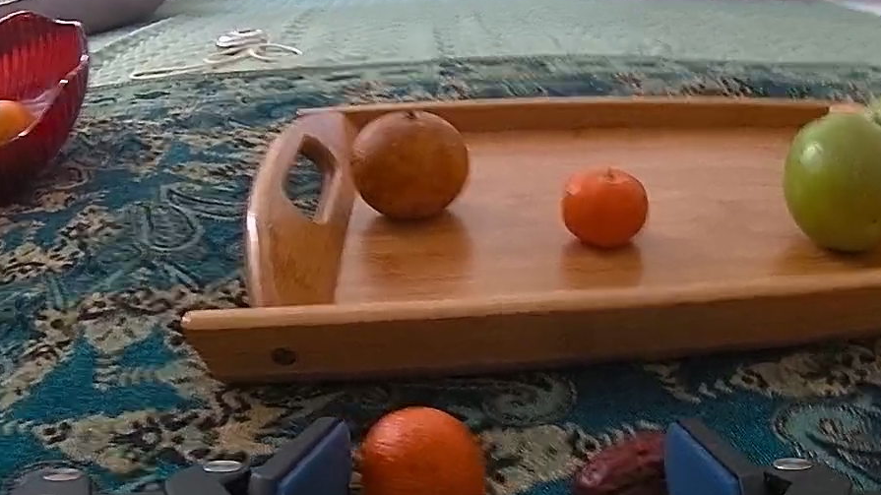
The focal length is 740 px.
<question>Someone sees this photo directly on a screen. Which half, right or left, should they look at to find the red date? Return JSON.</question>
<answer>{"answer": "right"}</answer>
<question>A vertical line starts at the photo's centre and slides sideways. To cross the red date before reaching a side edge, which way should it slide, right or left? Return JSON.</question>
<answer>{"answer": "right"}</answer>
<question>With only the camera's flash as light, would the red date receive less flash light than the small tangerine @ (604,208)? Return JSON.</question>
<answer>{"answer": "no"}</answer>
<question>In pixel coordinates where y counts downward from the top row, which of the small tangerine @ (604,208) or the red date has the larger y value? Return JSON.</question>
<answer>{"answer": "the red date"}</answer>
